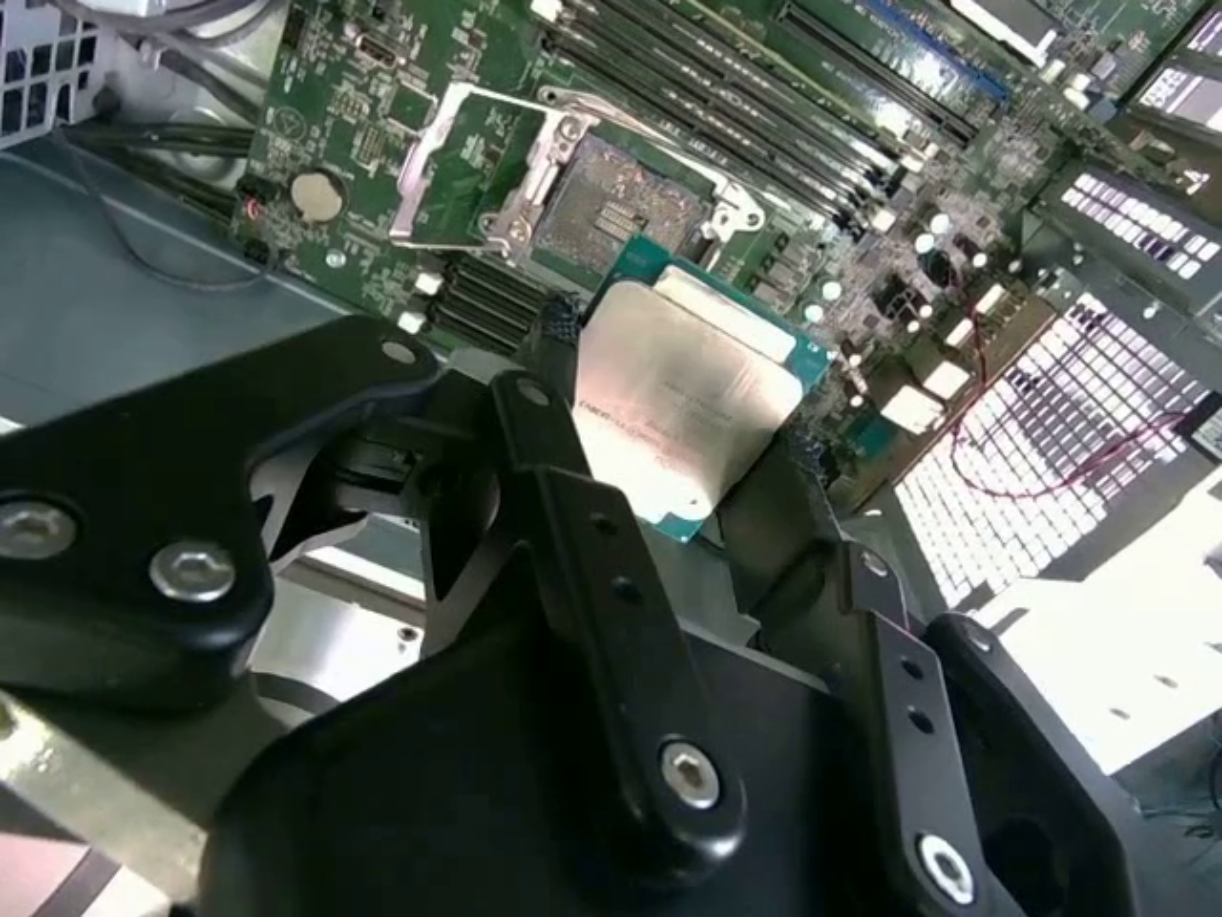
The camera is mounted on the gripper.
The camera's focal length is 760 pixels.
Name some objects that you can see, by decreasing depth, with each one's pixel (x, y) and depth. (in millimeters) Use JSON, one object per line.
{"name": "black cable", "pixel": [172, 138], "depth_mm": 305}
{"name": "green motherboard", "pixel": [860, 170], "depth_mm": 296}
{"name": "black cable", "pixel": [172, 60], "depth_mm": 295}
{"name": "black RAM slot", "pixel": [774, 142], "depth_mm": 293}
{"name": "black RAM slot", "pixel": [923, 106], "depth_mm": 282}
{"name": "black RAM slot", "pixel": [760, 88], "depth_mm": 281}
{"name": "black RAM slot", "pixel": [581, 50], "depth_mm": 274}

